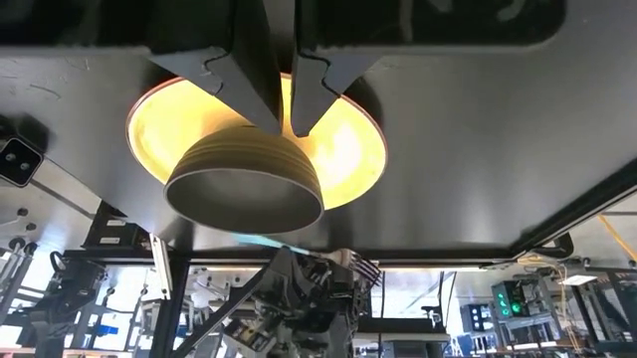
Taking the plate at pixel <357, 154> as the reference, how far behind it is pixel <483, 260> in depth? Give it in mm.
327
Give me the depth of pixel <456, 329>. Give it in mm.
5208
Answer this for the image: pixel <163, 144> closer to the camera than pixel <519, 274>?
yes
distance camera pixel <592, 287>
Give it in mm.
3545
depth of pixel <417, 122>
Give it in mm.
326
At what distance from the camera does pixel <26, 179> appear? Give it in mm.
355
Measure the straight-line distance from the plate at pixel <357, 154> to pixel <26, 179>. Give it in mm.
370
